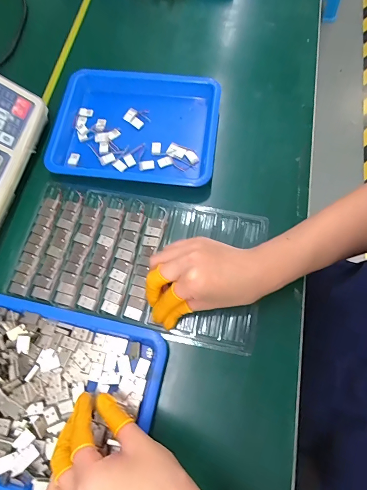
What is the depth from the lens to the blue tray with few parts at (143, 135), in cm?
41.9
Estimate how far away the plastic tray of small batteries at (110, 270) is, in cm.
36.9
